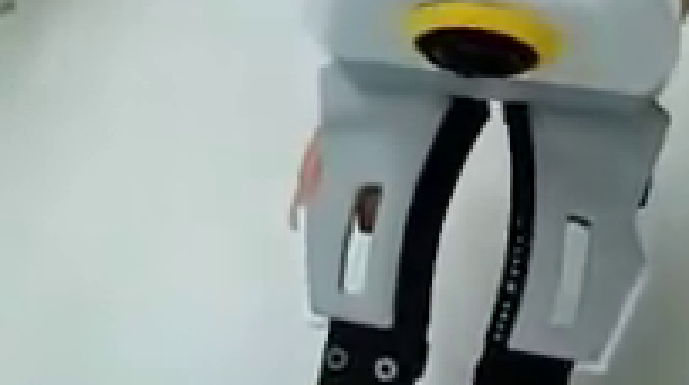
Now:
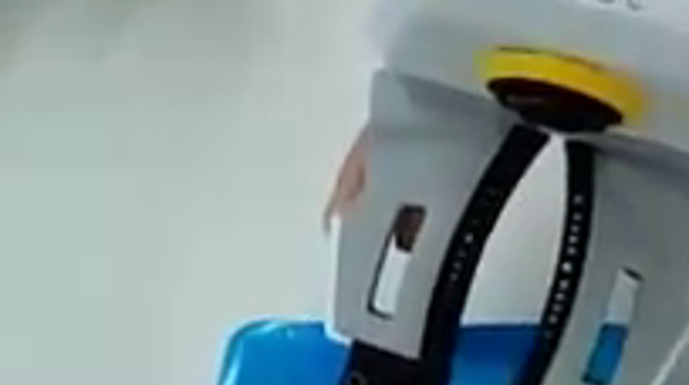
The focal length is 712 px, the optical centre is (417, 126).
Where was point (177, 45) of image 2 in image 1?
out of view
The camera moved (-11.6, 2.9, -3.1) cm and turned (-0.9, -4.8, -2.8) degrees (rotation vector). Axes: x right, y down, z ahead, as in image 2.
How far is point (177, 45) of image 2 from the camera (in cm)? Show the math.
Match in image 1: out of view, so can't triangulate
Estimated depth ≈ 42.0 cm
